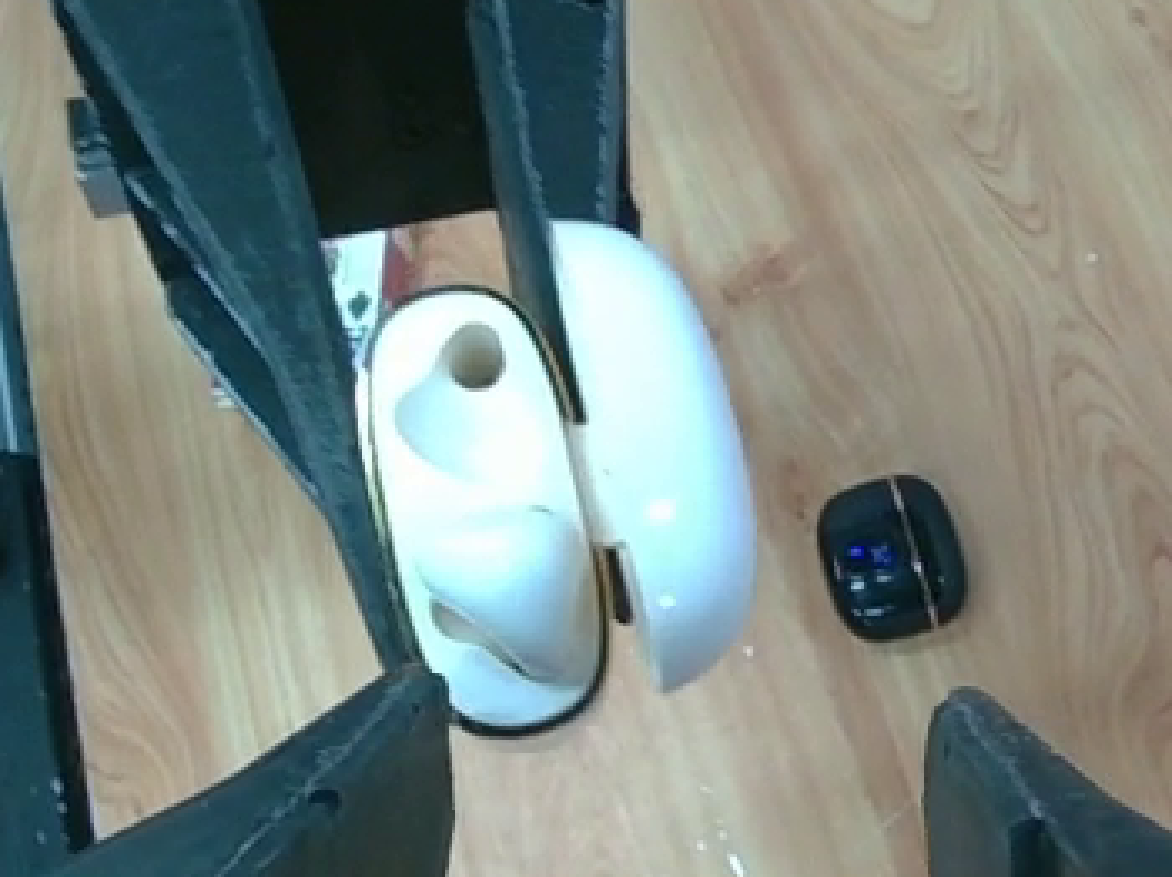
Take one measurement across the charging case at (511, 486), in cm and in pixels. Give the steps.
True span ≈ 4.0 cm
Edges: (384, 521), (736, 425)
Span in pixels = √((736 − 384)² + (521 − 425)²) = 365 px
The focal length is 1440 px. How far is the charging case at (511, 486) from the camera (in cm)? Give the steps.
Depth = focal length × true span / span in pixels = 1440 × 4.0 / 365 = 15.8 cm
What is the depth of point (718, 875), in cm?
46.0
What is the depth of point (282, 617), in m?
0.514
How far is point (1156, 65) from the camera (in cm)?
52.9
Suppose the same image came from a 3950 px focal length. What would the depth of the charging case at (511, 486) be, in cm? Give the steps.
Depth = focal length × true span / span in pixels = 3950 × 4.0 / 365 = 43.3 cm
